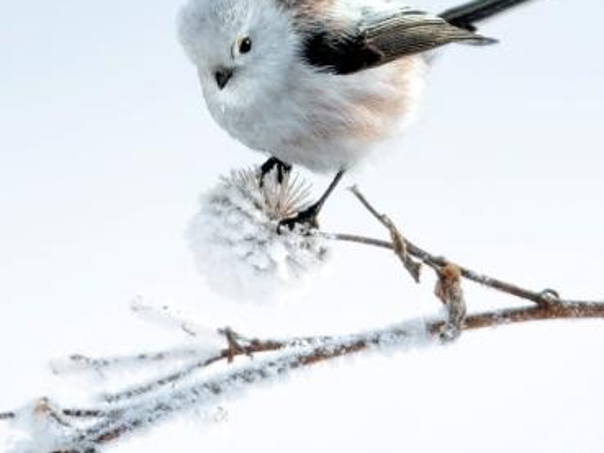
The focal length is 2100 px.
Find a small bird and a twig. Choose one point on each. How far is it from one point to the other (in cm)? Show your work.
Small bird: pixel (331, 59), depth: about 60.5 cm
Twig: pixel (444, 262), depth: about 47.7 cm
Gap across the image: about 5.6 cm
Depth gap = 60.5 - 47.7 = 12.8 cm
Straight-line distance = sqrt(gap across the image^2 + depth gap^2) = sqrt(5.6^2 + 12.8^2) = 14.0 cm
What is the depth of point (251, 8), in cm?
58.3
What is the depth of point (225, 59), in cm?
57.8
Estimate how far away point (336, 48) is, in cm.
60.9
